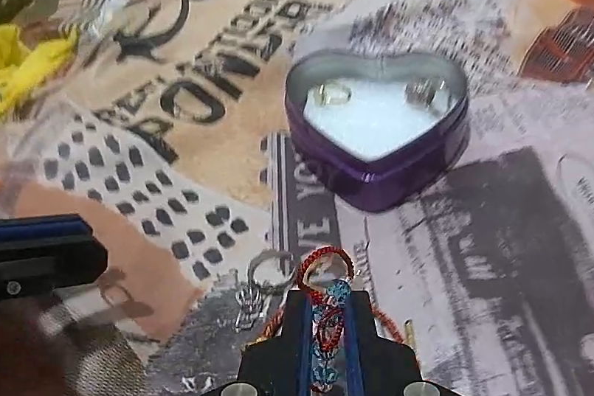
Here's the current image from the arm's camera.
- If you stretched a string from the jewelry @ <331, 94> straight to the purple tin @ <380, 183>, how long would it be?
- 7.1 cm
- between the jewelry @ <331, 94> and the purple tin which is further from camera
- the jewelry
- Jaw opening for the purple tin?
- 9.2 cm
